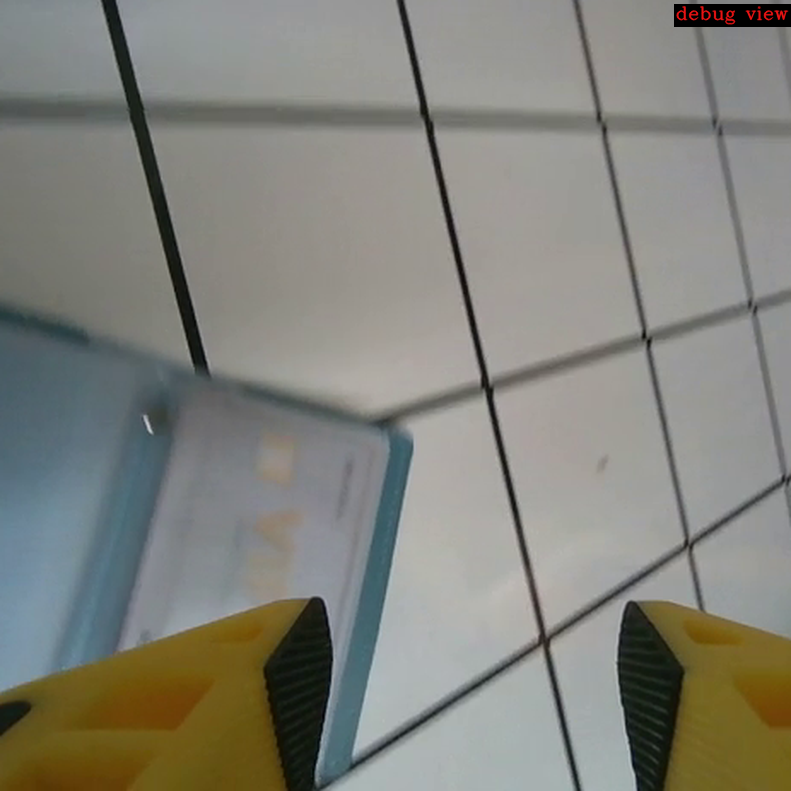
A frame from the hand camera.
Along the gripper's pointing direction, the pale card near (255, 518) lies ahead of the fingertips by 3in.
